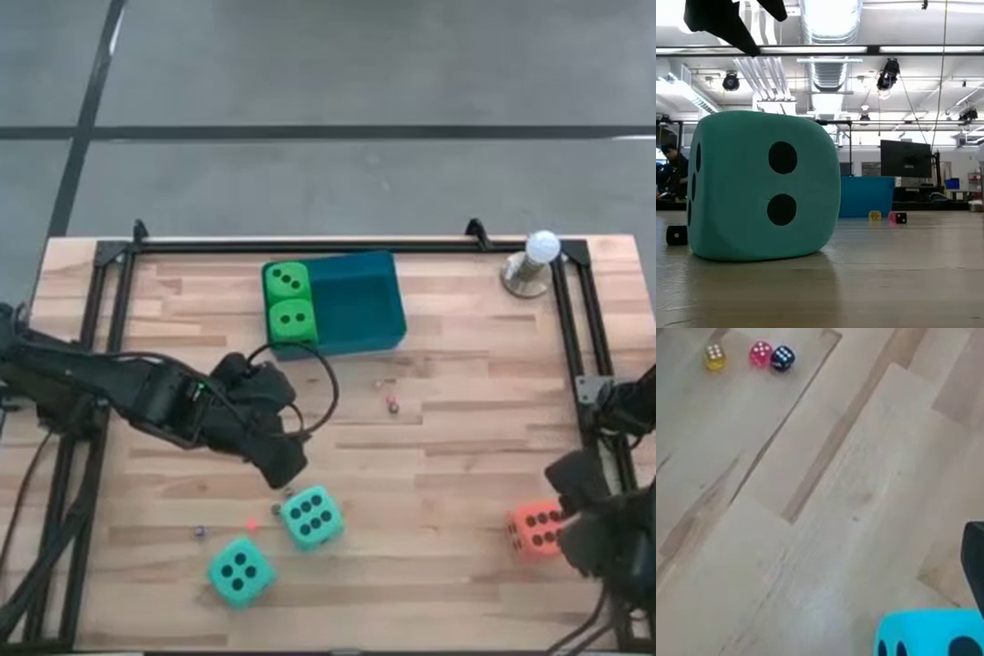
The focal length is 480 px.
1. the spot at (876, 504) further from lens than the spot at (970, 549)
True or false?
true
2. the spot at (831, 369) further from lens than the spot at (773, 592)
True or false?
true
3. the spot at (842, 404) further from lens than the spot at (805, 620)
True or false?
true
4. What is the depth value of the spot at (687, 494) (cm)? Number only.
32.0
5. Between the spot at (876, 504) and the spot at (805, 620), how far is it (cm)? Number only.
9.3
